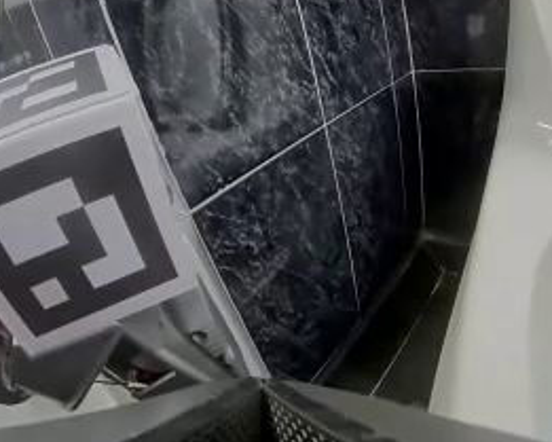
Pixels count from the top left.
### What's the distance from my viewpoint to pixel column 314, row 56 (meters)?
It's 0.38 m away.

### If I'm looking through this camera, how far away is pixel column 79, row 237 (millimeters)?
It's 78 mm away.

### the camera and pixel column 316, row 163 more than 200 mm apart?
yes

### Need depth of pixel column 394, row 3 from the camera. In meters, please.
Maybe 0.50 m.

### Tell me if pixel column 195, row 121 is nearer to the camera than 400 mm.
yes

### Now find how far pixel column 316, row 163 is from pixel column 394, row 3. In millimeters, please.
My estimate is 370 mm.

